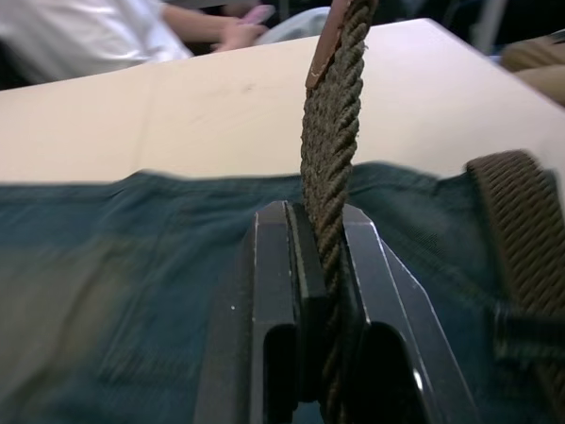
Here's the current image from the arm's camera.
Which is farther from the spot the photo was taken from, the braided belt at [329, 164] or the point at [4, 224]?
point at [4, 224]
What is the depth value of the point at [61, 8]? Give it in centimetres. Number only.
56.6
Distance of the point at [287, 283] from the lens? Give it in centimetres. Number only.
6.1
